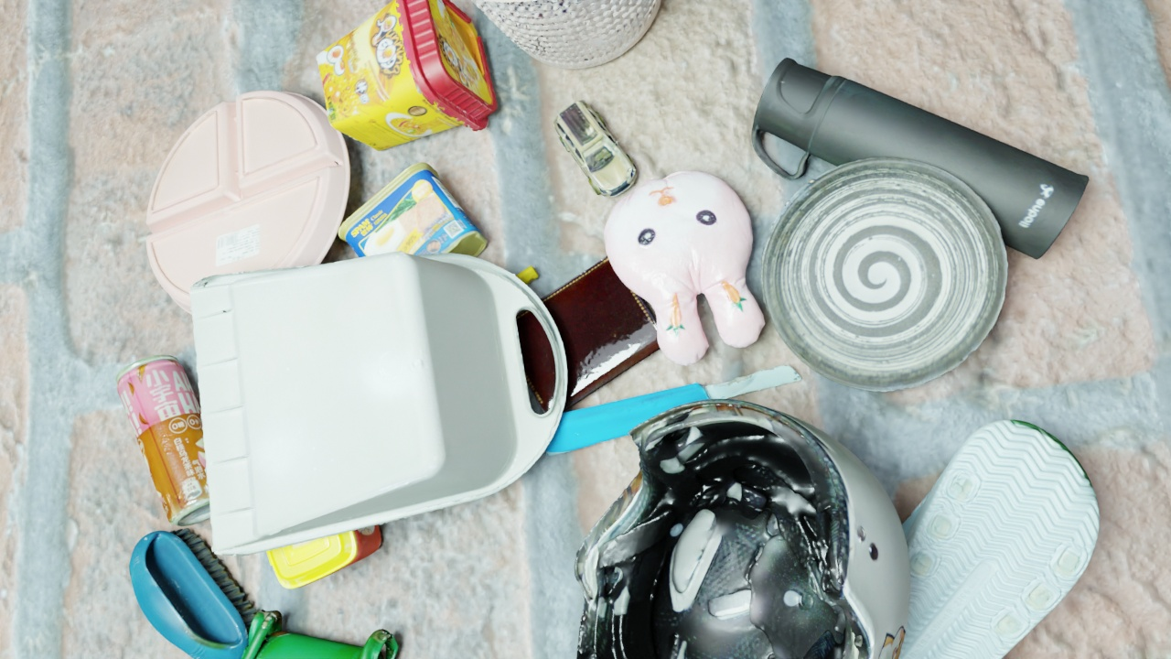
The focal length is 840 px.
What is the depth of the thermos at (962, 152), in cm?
66.4
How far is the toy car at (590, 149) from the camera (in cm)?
72.9
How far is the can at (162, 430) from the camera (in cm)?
75.0
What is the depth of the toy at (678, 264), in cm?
68.3
